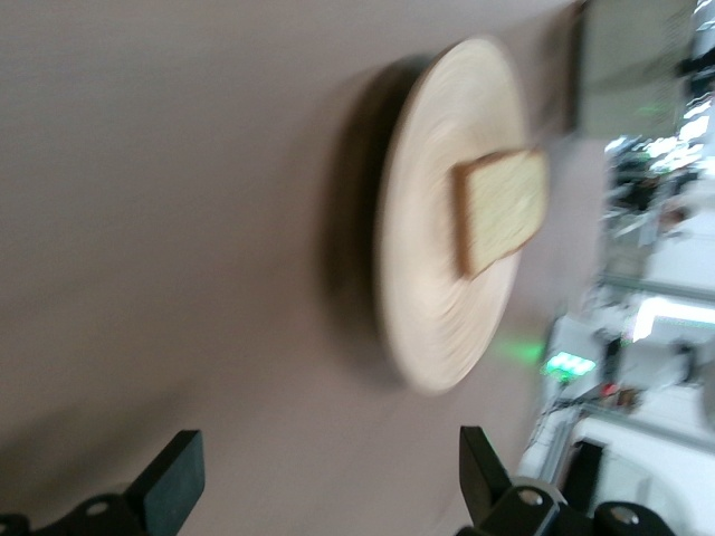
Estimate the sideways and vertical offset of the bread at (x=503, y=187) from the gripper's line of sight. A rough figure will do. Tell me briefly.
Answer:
Move the gripper 15 cm right and 12 cm up.
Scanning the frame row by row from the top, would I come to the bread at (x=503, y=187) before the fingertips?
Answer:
Yes.
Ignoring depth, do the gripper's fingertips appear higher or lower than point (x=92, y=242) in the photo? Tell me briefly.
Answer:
The gripper's fingertips are lower in the photo.
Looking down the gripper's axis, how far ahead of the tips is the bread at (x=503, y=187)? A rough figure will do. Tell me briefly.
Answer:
About 29 cm along the axis.
